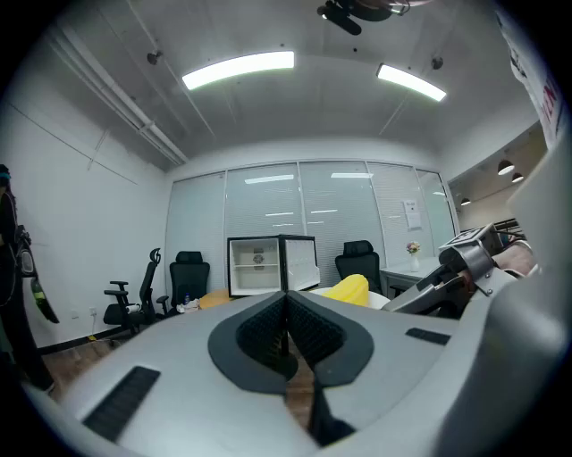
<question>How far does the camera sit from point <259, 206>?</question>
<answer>It's roughly 173.9 cm from the lens.</answer>
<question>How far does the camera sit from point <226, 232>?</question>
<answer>It's roughly 168.1 cm from the lens.</answer>
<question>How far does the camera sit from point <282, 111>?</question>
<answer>It's roughly 199.1 cm from the lens.</answer>
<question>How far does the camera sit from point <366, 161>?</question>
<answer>It's roughly 183.4 cm from the lens.</answer>
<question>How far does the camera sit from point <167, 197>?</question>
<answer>It's roughly 182.0 cm from the lens.</answer>
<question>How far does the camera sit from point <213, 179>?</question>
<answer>It's roughly 186.4 cm from the lens.</answer>
